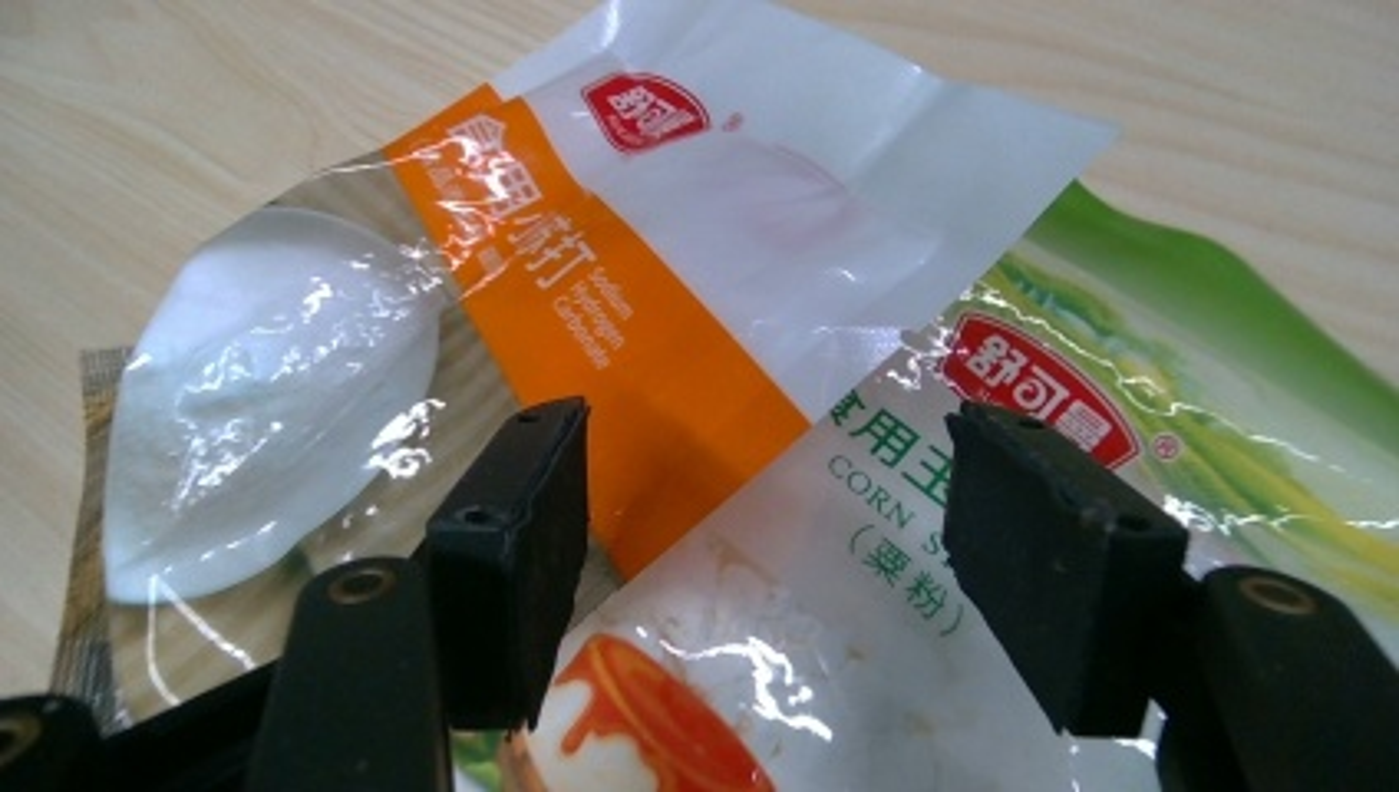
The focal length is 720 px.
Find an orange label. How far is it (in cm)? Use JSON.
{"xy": [595, 325], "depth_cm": 13.1}
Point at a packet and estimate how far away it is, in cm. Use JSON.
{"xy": [711, 199], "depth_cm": 14.5}
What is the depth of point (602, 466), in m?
0.123
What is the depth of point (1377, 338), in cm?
15.0
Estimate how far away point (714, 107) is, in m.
0.165
